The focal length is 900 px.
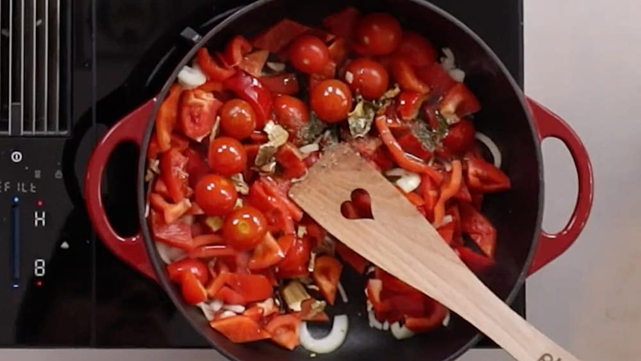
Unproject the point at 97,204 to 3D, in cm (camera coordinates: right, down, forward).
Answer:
(-21, 2, 85)

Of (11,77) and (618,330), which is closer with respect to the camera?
(11,77)

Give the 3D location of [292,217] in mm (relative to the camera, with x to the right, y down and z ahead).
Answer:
(-29, 38, 940)

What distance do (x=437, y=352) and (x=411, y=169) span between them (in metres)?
0.19

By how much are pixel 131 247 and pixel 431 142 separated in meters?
0.34

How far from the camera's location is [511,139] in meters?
0.94

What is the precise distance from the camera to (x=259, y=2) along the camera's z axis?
2.71ft

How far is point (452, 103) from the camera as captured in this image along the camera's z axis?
963 millimetres

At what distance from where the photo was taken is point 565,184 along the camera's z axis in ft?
3.51

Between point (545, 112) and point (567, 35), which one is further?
point (567, 35)

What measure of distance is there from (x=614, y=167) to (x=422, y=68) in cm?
29

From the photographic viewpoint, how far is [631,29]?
106 cm

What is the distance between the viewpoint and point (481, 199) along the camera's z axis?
3.23ft

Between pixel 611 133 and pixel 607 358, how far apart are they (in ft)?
0.90

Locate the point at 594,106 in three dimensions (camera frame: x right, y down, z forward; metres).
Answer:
(0.33, -0.09, 1.07)

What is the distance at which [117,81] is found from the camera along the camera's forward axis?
929mm

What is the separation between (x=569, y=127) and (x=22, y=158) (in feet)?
1.83

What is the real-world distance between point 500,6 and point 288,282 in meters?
0.37

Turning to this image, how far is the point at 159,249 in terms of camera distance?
0.91m

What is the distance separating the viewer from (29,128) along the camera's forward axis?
917 millimetres
